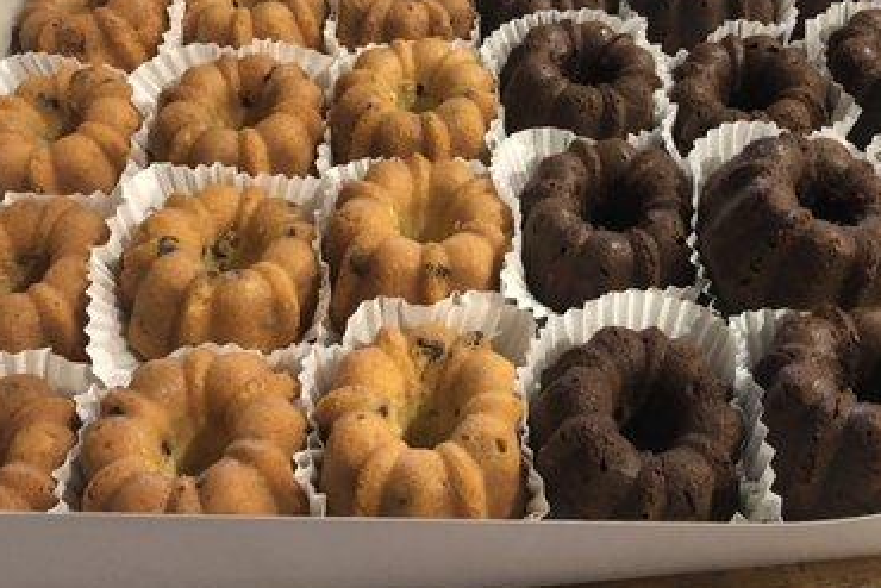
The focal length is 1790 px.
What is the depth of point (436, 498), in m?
0.462
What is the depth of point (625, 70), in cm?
60.0
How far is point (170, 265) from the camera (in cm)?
51.7
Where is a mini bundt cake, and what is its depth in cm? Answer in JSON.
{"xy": [870, 415], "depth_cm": 47.7}
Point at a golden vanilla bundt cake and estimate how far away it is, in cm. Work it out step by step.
Location: (196, 439)
Edge pixels: (82, 455), (305, 422)
Span in pixels = √((305 - 82)² + (455 - 422)²) = 225 px
True span ≈ 6.0 cm
Distance from the camera = focal length · true span / span in pixels = 1790 · 6.0 / 225 = 47.7 cm
